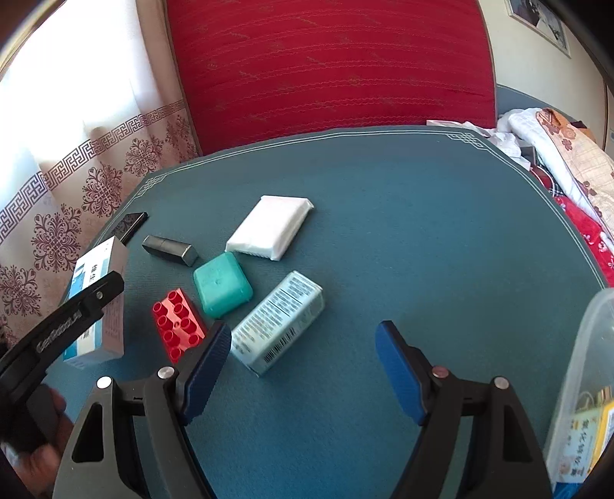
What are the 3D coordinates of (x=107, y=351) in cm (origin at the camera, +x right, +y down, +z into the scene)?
(-13.5, 6.2, 11.4)

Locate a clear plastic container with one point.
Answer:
(583,384)

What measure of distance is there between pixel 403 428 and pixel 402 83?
1249 mm

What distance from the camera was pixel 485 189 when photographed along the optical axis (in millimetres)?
209

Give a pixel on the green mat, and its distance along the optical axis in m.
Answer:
[421, 249], 0.171 m

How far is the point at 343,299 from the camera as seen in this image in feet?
0.511

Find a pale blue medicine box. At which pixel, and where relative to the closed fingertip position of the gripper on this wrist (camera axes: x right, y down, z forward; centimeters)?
[278,320], offset (-1.4, -0.5, -0.5)

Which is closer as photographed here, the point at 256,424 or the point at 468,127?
the point at 256,424

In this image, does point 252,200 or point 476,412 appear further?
point 252,200

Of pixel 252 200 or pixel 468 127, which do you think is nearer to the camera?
pixel 252 200

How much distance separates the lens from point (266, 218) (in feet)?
0.654

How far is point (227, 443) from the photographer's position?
10.2 centimetres

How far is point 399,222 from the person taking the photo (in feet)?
0.642

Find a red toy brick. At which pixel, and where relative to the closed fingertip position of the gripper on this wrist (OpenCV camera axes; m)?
[176,326], offset (-0.086, 0.008, 0.011)

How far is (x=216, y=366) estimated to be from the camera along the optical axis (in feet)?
0.288

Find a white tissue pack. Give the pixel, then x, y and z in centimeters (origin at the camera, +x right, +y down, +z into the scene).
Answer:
(270, 226), at (-2.5, -2.9, 19.1)

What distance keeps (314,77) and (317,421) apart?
1139 millimetres

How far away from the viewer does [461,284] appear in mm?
142

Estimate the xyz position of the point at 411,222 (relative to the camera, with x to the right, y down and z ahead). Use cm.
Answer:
(9.8, -3.5, 19.3)

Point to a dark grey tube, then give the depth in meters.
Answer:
(170, 249), 0.202 meters

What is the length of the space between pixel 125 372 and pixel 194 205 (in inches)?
8.84

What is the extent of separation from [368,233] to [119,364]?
0.245 m

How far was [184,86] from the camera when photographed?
30.45 inches
